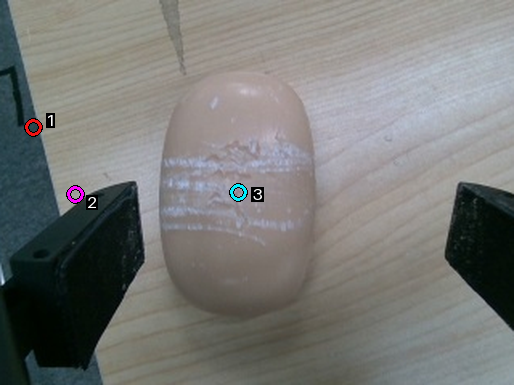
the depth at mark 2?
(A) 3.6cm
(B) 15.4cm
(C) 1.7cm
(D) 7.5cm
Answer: (B) 15.4cm
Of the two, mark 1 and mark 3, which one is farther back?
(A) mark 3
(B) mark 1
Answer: (B) mark 1
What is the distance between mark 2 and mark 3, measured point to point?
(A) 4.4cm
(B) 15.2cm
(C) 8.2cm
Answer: (C) 8.2cm
